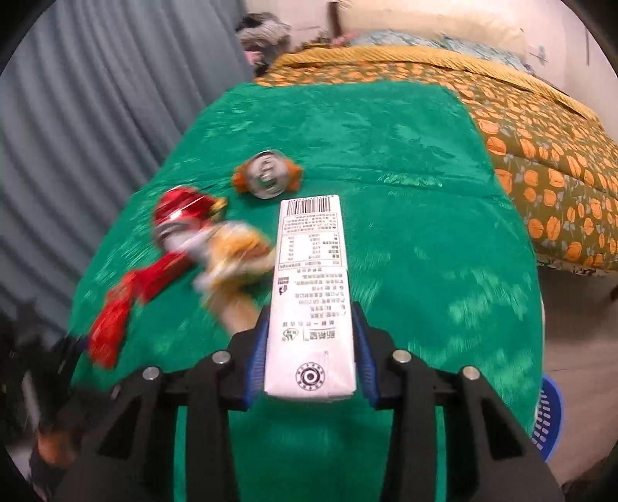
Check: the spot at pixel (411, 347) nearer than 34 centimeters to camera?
yes
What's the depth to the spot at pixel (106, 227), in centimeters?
88.6 centimeters
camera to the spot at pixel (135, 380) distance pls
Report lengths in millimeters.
55 millimeters
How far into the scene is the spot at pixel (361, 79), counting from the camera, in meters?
0.542 meters
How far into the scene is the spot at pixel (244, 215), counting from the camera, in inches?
10.9 inches
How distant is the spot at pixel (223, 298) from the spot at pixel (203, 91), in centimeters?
166.3 centimeters
